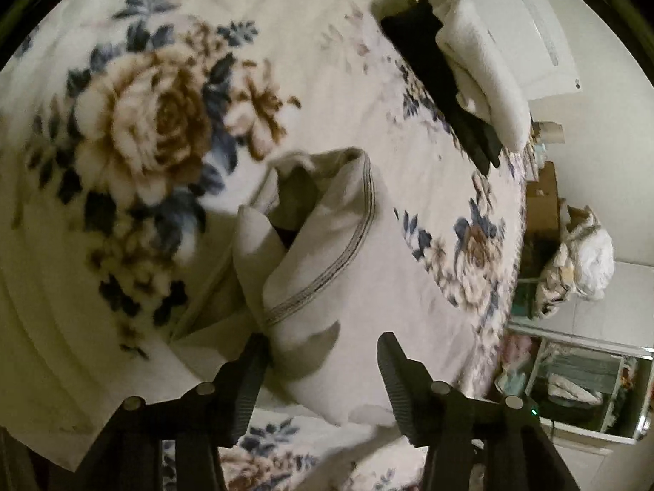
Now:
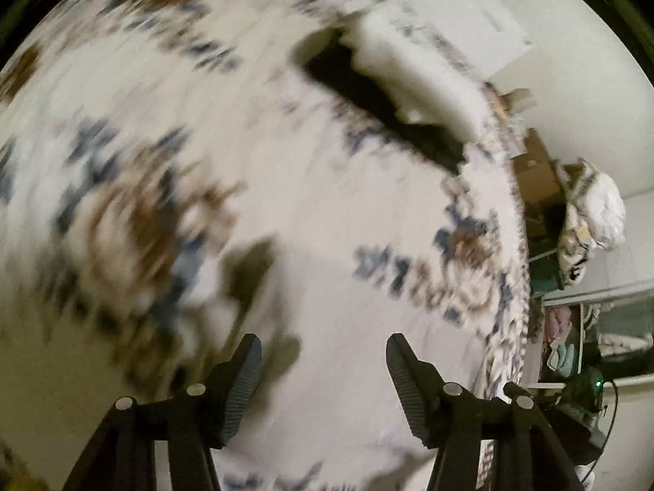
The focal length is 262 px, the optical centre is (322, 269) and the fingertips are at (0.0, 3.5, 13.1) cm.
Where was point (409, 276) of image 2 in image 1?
[427, 253]
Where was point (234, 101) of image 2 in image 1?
[311, 21]
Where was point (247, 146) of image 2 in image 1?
[315, 66]
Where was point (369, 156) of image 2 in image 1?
[421, 123]
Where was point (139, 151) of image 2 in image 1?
[198, 29]
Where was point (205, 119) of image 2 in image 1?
[279, 24]
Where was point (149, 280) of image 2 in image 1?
[167, 169]
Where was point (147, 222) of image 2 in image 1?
[190, 99]
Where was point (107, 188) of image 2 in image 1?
[148, 55]
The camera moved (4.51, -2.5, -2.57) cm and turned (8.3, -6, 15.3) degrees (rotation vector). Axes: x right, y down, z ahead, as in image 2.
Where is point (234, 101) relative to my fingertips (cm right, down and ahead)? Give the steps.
Same point in image 1: (311, 21)
Lens distortion: too large to triangulate
Depth ≈ 22.8 cm
Right of the camera ≈ -9.4 cm
Down from the camera ≈ -18.0 cm
From the fingertips = (right, down, depth) - fingertips = (-9.4, -18.0, 22.8) - (0.0, 3.5, 13.1) = (-9.4, -21.5, 9.7) cm
Between the fingers? no
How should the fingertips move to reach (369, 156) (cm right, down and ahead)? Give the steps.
Same point in image 1: (421, 123)
Lens distortion: too large to triangulate
Depth ≈ 31.7 cm
Right of the camera ≈ 6.3 cm
Down from the camera ≈ -14.8 cm
From the fingertips = (right, down, depth) - fingertips = (6.3, -14.8, 31.7) - (0.0, 3.5, 13.1) = (6.3, -18.3, 18.6) cm
Between the fingers? no
